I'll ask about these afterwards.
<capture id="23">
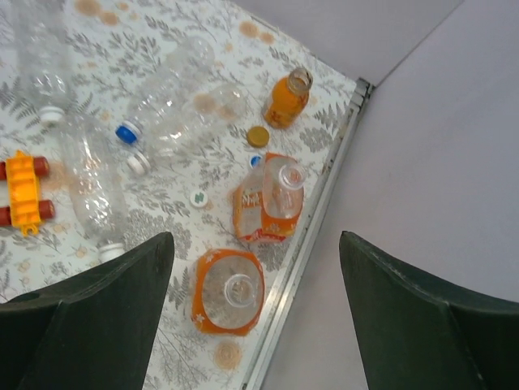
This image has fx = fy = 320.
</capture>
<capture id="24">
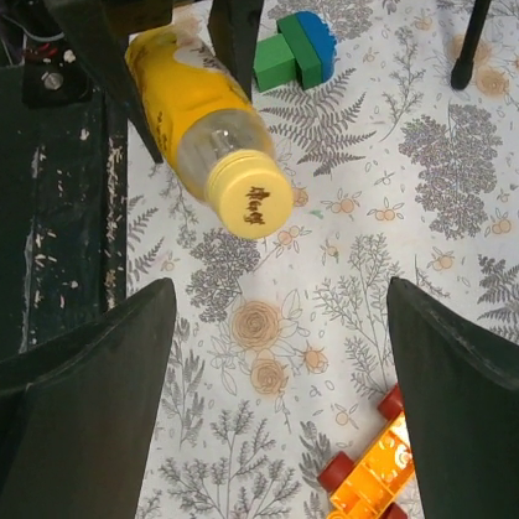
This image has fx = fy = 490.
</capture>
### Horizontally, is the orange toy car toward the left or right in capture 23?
left

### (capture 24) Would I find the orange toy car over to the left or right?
right

